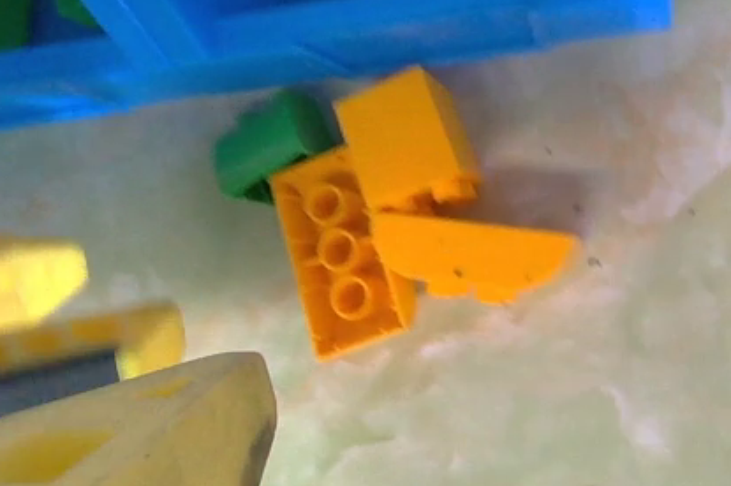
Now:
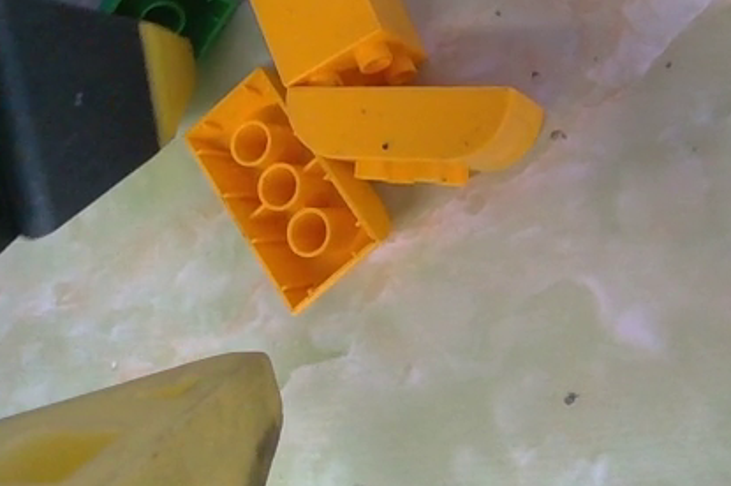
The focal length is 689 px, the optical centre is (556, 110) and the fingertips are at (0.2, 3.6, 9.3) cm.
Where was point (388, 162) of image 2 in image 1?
[458, 286]
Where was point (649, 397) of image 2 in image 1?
out of view
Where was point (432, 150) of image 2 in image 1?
[498, 280]
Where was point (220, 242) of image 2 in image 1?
[284, 328]
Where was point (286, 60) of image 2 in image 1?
[370, 184]
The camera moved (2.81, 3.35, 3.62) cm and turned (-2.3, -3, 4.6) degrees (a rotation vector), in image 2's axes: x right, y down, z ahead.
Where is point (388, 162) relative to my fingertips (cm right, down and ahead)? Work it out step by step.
In image 1: (458, 286)
Lens distortion: small
With the camera's turn undone = (458, 286) rotated by (2.3, 3, -4.6) degrees = (508, 262)
Shift in x = 508 - 388 = 120 px
Pixels from centre = 508 - 556 = -48 px
Depth = (focal length * move right - pixels from centre * move ahead) / shift = (689 * 2.81 - (-48) * 3.62) / 120 = (1936.09 - (-173.76)) / 120 = 2109.85 / 120 = 17.6 cm
Right of the camera = (x - centre x) * depth / focal length = (388 - 556) * 17.6 / 689 = -4.3 cm
Down from the camera = (y - centre y) * depth / focal length = (162 - 110) * 17.6 / 689 = 1.3 cm
Offset = (right, down, depth) - fingertips = (-4.3, 1.3, 17.6) - (0.2, 3.6, 9.3) = (-4.5, -2.3, 8.3) cm
Between the fingers? no
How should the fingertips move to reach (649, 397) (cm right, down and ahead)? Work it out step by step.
In image 1: out of view, so can't triangulate
Estimated depth ~ 18.0 cm
Right of the camera = (x - centre x) * depth / focal length = (649 - 556) * 18.0 / 689 = 2.4 cm
Down from the camera = (y - centre y) * depth / focal length = (397 - 110) * 18.0 / 689 = 7.5 cm
Offset = (right, down, depth) - fingertips = (2.4, 7.5, 18.0) - (0.2, 3.6, 9.3) = (2.2, 3.9, 8.7) cm
Between the fingers? no
